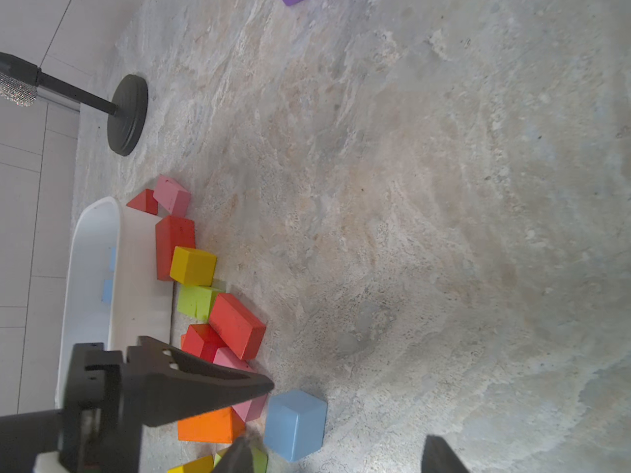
Query: Lateral offset, tool tip to the orange brick @ column 212, row 427 in cm?
Result: left 11.2 centimetres
Query: What forward advance puts the fingertips level with the blue block @ column 294, row 435 in cm?
Result: 8.3 centimetres
Query: Forward distance along the tool axis, fingertips to the orange brick @ column 212, row 427 in cm?
Result: 13.7 centimetres
Query: Measure the sideways offset of the yellow block @ column 192, row 262 from the jaws. Report lengths in cm.
Result: left 14.2 centimetres
Query: hmm, the blue block @ column 294, row 435... left of my hand or right?
Result: left
Query: How far must you still advance to be level with the yellow block @ column 192, row 262 in cm?
Result: 22.2 centimetres
